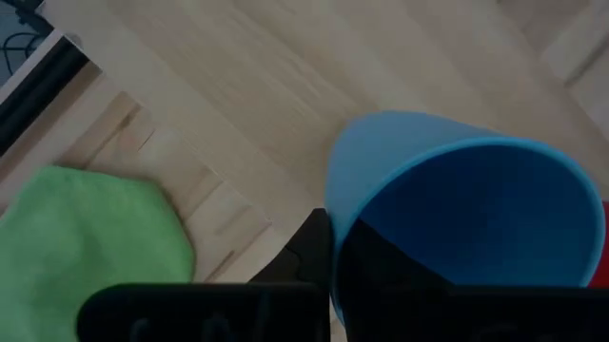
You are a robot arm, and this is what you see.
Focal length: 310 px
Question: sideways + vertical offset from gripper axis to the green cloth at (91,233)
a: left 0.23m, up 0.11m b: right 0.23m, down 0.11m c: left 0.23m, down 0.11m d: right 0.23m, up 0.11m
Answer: c: left 0.23m, down 0.11m

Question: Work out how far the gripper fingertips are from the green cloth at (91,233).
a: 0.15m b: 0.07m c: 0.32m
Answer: c: 0.32m

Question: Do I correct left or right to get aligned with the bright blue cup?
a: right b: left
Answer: a: right

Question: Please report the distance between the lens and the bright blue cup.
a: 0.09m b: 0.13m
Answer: b: 0.13m

